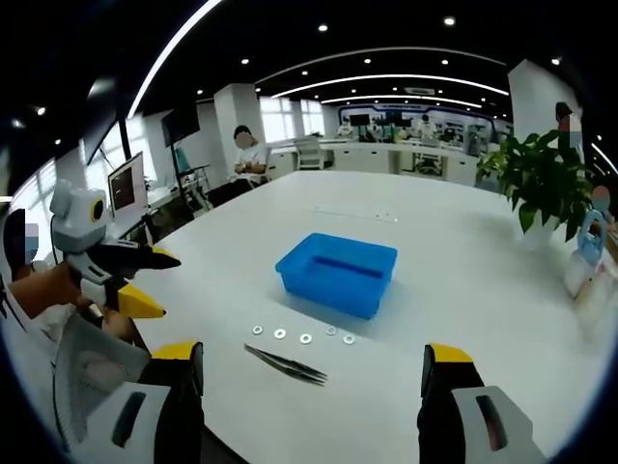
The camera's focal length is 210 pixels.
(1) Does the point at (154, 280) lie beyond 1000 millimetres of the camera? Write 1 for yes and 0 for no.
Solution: 0
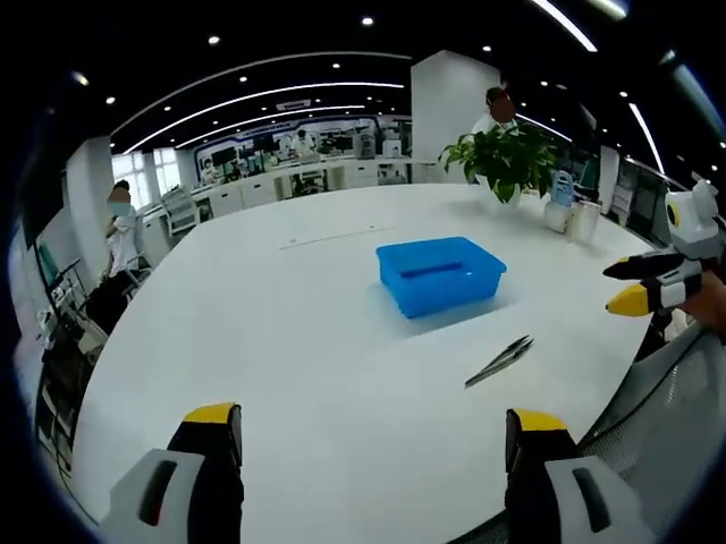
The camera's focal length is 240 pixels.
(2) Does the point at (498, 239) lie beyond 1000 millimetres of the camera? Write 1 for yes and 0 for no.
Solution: 0
